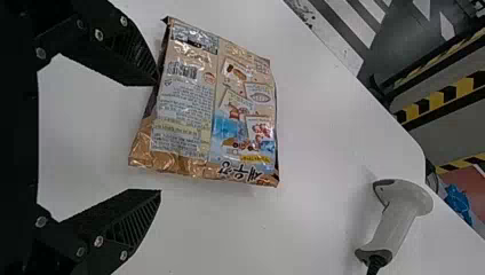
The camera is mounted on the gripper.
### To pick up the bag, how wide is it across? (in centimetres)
14.9 cm

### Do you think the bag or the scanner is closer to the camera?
the bag

